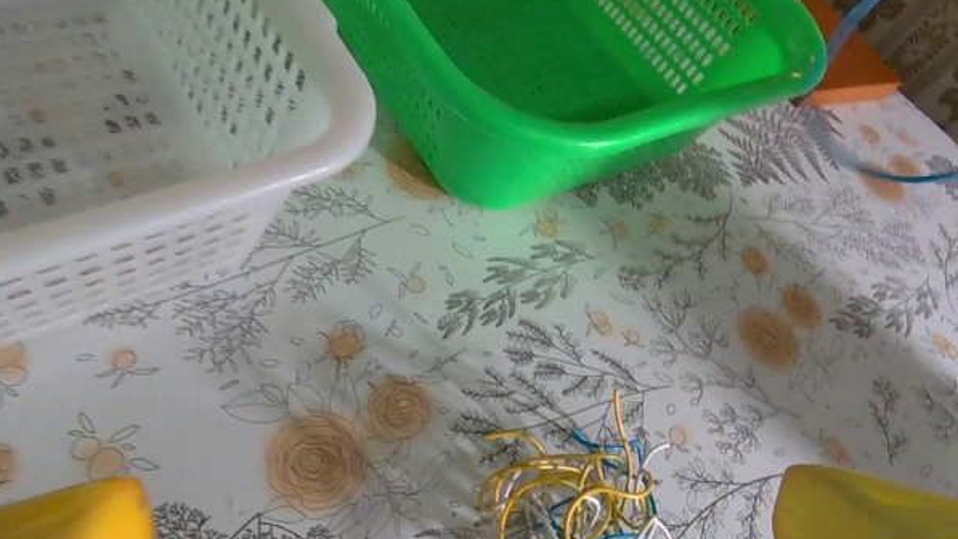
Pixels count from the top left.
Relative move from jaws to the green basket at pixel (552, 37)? right 70 millimeters; up 30 millimeters; forward 406 millimeters
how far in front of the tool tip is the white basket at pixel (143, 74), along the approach 268 millimeters
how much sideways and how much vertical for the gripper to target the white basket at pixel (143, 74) left 163 millimeters; up 25 millimeters
